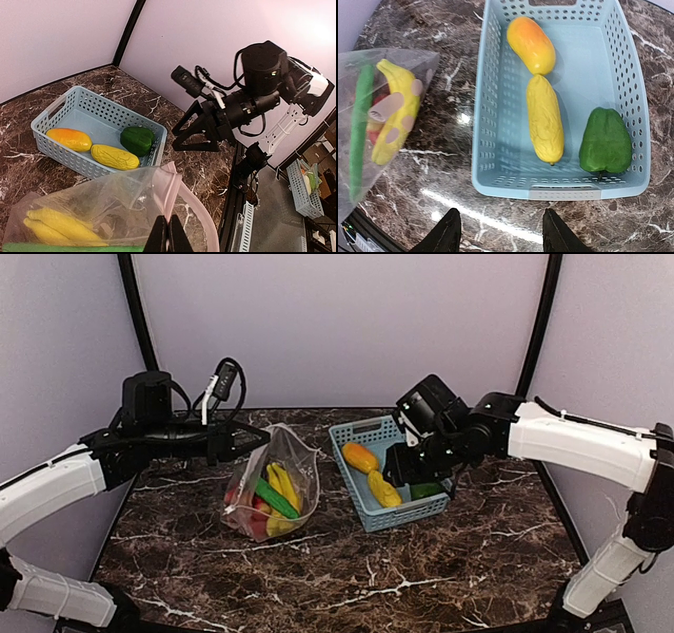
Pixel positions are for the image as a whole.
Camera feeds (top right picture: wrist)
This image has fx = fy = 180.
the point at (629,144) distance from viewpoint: 0.181 meters
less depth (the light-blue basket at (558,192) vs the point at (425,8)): the light-blue basket at (558,192)
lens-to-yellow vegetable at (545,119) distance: 0.221 meters
